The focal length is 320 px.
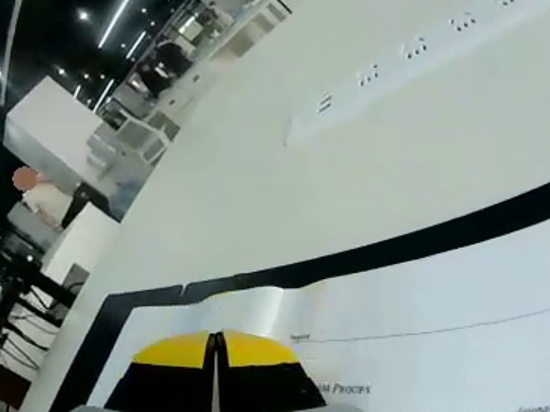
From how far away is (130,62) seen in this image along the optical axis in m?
4.452

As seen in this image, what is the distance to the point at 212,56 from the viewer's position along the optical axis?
7.404 ft

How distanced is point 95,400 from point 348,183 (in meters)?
0.229

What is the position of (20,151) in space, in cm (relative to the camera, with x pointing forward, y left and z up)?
(348.8, 363.5, 78.8)

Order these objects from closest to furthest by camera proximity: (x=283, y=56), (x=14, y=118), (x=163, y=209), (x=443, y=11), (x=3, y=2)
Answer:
(x=443, y=11) → (x=163, y=209) → (x=283, y=56) → (x=3, y=2) → (x=14, y=118)

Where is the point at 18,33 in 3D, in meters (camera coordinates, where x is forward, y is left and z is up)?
(2.411, 2.875, 2.059)

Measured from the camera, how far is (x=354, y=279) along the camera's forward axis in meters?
0.103

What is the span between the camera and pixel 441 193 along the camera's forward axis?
0.111m

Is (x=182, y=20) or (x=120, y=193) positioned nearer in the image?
(x=120, y=193)

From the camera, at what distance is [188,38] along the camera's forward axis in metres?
4.486

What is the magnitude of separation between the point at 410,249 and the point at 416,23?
0.634 feet

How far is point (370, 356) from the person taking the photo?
80 millimetres

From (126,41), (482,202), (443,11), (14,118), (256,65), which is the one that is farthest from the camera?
(126,41)

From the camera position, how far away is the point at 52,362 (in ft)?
1.053

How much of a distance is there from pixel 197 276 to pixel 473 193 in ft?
0.565

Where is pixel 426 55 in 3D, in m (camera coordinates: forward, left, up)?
(0.169, -0.101, 0.091)

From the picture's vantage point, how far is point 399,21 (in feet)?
0.737

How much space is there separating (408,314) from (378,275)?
0.062 ft

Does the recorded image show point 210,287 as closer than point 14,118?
Yes

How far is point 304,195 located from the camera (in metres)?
0.180

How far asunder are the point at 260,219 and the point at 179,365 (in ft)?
0.415

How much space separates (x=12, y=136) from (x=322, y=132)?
4890mm

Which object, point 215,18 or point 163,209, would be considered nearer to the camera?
point 163,209
